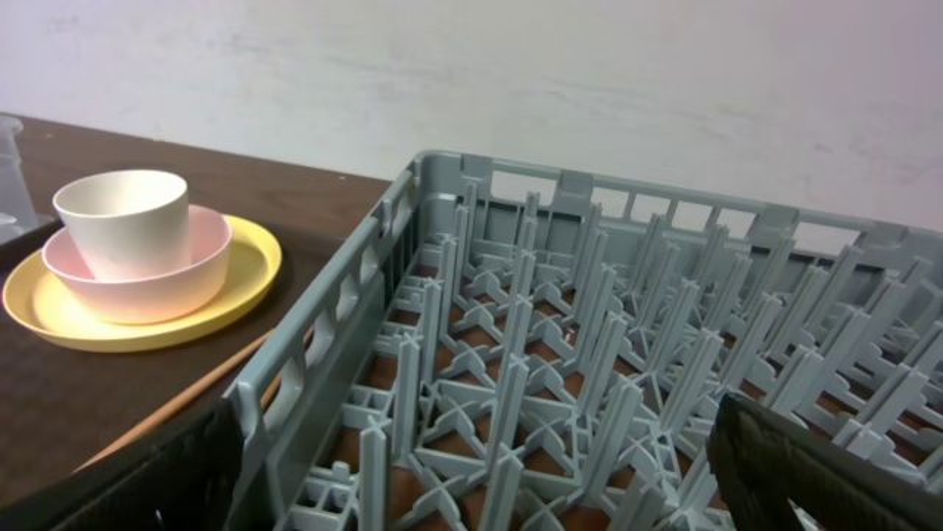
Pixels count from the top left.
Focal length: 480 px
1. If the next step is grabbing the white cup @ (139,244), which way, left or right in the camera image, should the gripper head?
left
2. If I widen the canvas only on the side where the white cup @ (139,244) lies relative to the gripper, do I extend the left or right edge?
left
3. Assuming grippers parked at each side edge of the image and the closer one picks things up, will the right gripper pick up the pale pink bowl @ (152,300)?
no
